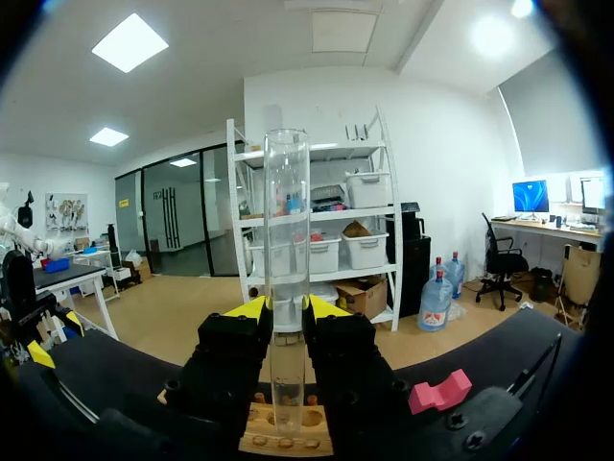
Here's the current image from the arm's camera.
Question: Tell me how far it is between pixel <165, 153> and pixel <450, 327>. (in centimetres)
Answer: 487.0 centimetres

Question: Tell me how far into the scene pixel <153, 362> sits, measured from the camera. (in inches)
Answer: 10.2 inches.

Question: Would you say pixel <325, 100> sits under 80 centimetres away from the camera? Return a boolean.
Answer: False

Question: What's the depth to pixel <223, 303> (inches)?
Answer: It's roughly 87.6 inches from the lens.

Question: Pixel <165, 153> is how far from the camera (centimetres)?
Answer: That's 322.7 centimetres.

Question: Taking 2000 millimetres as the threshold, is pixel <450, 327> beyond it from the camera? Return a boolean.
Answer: False

